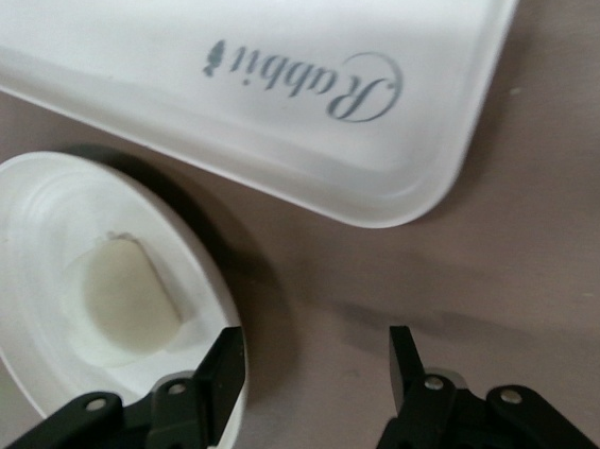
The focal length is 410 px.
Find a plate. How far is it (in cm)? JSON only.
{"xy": [53, 195], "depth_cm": 22.8}
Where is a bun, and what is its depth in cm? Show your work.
Location: (122, 307)
Edge pixels: (83, 253), (141, 357)
Size in the image = sqrt((141 - 83)^2 + (357 - 253)^2) = 119 px
True size ≈ 6.4 cm
Depth = focal length * true size / size in the image = 410 * 6.4 / 119 = 22.1 cm
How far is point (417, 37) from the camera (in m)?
0.14
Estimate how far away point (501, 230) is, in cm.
15.3
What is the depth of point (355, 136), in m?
0.16
